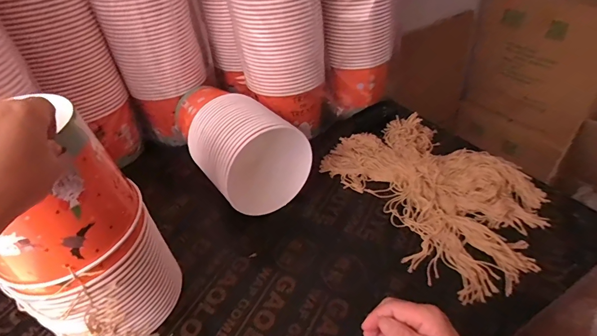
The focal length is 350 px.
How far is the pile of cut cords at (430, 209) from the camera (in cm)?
61.3
